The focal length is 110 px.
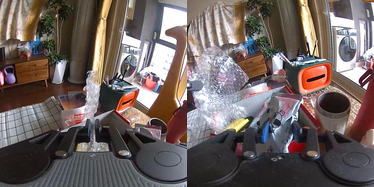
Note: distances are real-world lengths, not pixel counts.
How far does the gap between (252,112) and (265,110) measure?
0.777ft

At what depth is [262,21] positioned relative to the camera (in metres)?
1.379

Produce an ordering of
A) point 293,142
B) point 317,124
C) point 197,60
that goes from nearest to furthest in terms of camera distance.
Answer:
point 293,142 → point 317,124 → point 197,60

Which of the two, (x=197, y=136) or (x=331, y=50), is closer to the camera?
(x=197, y=136)

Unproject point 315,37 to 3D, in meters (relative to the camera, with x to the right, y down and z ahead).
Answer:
(0.484, -0.787, 1.303)

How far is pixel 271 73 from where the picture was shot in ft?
5.903

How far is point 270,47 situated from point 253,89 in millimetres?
1412

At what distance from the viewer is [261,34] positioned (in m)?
1.540

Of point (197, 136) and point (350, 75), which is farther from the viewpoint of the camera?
point (350, 75)

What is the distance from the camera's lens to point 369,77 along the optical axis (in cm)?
17.4

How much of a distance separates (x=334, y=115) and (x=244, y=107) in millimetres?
286

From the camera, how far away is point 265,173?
0.136 feet

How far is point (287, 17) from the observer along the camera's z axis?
127.7 centimetres

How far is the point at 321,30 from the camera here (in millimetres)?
1234

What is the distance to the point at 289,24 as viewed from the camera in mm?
1336

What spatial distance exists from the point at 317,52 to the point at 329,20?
525 millimetres

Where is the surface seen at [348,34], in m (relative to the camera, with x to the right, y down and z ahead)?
(1.142, -1.020, 1.345)

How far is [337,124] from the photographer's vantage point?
0.634 ft

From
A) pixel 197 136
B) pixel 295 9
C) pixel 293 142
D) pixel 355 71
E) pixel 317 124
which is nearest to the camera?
pixel 293 142

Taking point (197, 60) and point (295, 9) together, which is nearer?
point (295, 9)

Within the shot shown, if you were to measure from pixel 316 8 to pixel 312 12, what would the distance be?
0.272 feet

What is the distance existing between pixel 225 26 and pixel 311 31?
4.276 feet

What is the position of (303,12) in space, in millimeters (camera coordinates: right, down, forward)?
(298, -1091, 1110)
